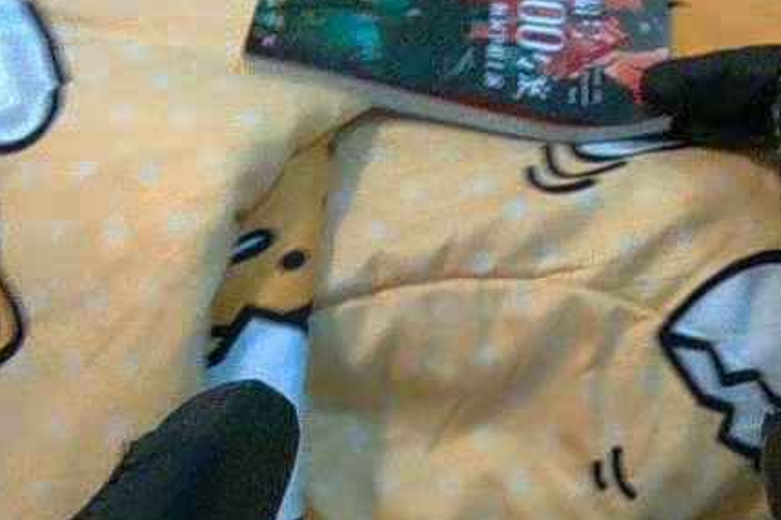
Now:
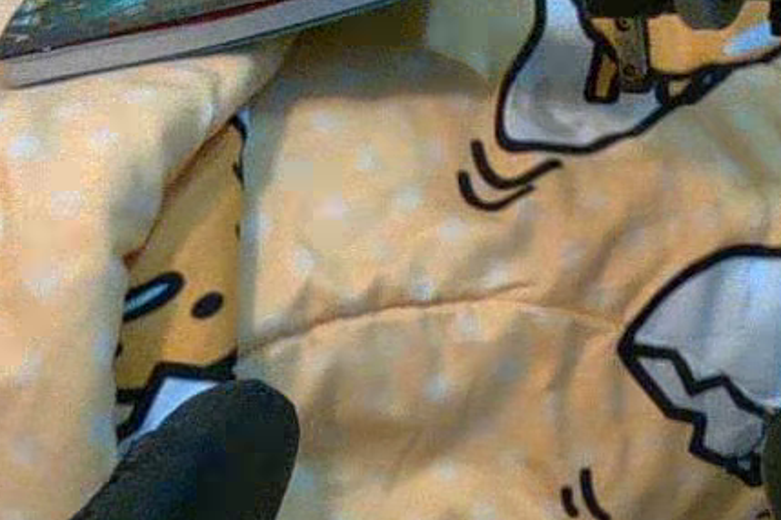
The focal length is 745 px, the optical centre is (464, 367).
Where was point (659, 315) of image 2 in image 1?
[698, 309]
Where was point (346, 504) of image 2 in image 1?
[393, 456]
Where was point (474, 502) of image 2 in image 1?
[509, 468]
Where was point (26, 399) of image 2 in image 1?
[134, 321]
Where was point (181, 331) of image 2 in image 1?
[268, 280]
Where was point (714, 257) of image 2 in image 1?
[755, 259]
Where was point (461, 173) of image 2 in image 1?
[531, 166]
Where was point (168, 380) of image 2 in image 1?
[252, 322]
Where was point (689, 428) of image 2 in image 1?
[719, 418]
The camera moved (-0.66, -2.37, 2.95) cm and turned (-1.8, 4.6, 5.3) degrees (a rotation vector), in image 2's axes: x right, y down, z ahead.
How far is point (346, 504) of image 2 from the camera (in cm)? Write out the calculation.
Same point in image 1: (393, 456)
Lens distortion: small
Without the rotation = (393, 456) rotated by (1.8, -4.6, -5.3) degrees = (340, 442)
Parallax in y = 442 - 504 = -62 px
Pixels from centre = 442 - 367 = 75 px
Depth = (focal length * move down - pixels from centre * move ahead) / parallax = (745 * (-2.37) - 75 * 2.95) / (-62) = (-1765.65 - 221.25) / (-62) = -1986.9 / (-62) = 32.0 cm
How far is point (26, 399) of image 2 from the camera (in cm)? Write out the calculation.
Same point in image 1: (134, 321)
Lens distortion: small
Without the rotation = (134, 321) rotated by (1.8, -4.6, -5.3) degrees = (55, 330)
Parallax in y = 330 - 399 = -69 px
Pixels from centre = 330 - 367 = -37 px
Depth = (focal length * move down - pixels from centre * move ahead) / parallax = (745 * (-2.37) - (-37) * 2.95) / (-69) = (-1765.65 - (-109.15)) / (-69) = -1656.5 / (-69) = 24.0 cm
